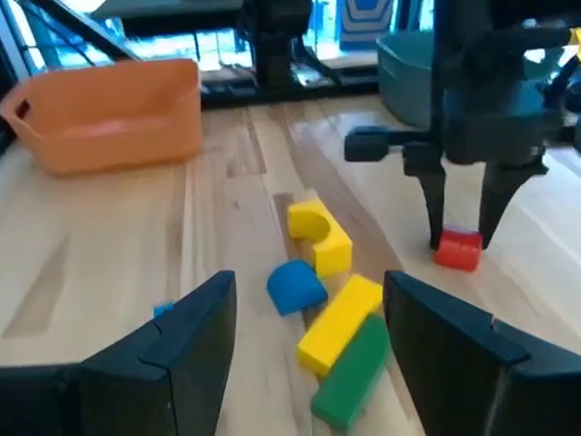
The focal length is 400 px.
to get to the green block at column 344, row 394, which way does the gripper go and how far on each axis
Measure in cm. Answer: About 2.7 centimeters to the right, 11.4 centimeters down and 7.6 centimeters forward.
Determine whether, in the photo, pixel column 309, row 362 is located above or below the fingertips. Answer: In the photo, pixel column 309, row 362 is below the fingertips.
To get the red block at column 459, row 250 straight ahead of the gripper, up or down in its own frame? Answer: In the end effector's frame, the vertical direction toward the red block at column 459, row 250 is down.
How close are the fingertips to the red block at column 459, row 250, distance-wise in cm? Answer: That's about 23.0 centimeters.
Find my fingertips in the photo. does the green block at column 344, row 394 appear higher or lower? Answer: In the photo, the green block at column 344, row 394 appears lower than the fingertips.
